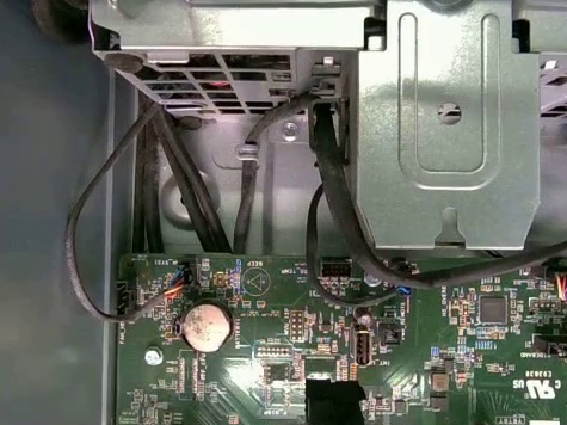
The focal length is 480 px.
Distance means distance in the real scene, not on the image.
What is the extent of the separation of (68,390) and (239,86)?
0.410 feet

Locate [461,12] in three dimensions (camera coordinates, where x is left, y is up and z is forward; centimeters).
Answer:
(-4.7, 5.3, 12.2)

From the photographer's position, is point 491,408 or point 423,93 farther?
point 491,408

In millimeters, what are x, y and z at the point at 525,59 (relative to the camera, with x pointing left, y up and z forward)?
(-64, 41, 122)

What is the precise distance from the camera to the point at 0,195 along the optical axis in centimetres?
13.2

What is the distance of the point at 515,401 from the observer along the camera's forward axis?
0.20m

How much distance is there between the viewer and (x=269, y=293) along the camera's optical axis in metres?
0.21

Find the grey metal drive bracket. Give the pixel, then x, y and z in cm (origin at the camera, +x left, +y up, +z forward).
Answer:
(447, 121), at (-4.3, 2.4, 12.2)

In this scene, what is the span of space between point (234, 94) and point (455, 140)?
0.289 ft

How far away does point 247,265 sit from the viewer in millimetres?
206

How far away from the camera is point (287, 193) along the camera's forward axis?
22.0 cm

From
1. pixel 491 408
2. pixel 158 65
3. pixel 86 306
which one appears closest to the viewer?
pixel 158 65

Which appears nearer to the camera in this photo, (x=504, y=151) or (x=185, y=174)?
(x=504, y=151)

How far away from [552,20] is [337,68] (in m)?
0.06

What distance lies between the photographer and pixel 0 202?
13.2cm

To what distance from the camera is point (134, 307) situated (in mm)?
202

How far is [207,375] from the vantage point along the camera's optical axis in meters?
0.21

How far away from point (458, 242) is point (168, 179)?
0.14 meters
